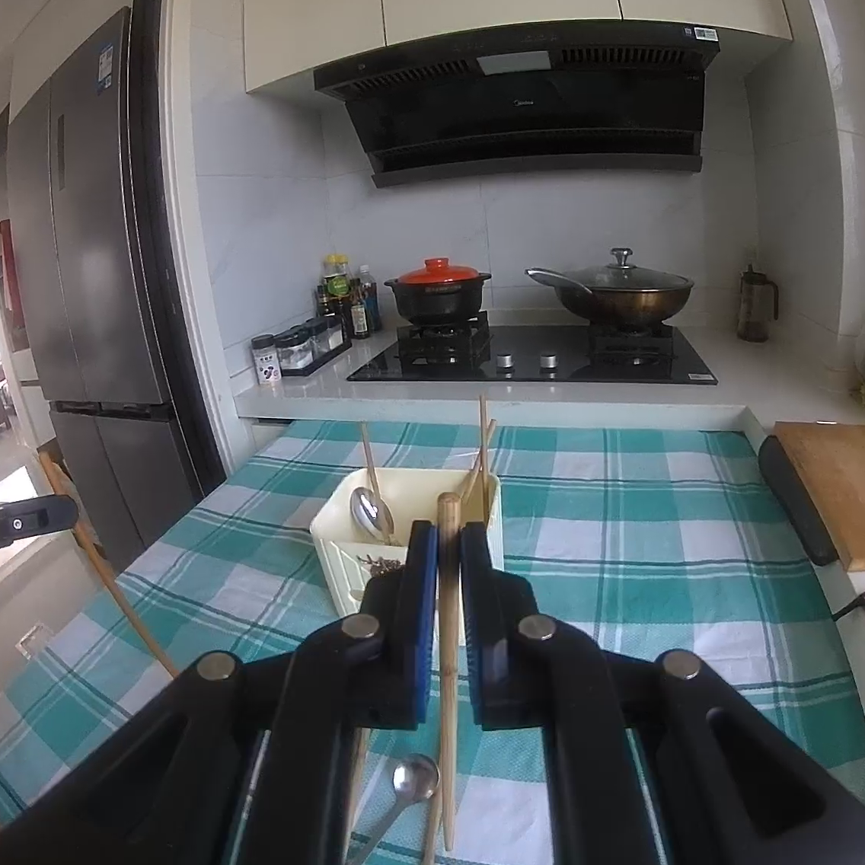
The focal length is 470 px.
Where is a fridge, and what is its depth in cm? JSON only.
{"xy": [129, 458], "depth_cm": 113.4}
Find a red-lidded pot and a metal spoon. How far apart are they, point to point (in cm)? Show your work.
Red-lidded pot: pixel (438, 293), depth ≈ 101.6 cm
Metal spoon: pixel (370, 513), depth ≈ 48.0 cm
Difference across the image ≈ 37.2 cm
Depth difference = 101.6 - 48.0 = 53.6 cm
Straight-line distance = sqrt(difference across the image^2 + depth difference^2) = sqrt(37.2^2 + 53.6^2) = 65.2 cm
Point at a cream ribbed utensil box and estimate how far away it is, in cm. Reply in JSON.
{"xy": [349, 557], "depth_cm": 38.6}
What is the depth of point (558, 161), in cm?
104.7
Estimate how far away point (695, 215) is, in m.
1.066
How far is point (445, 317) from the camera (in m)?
1.056
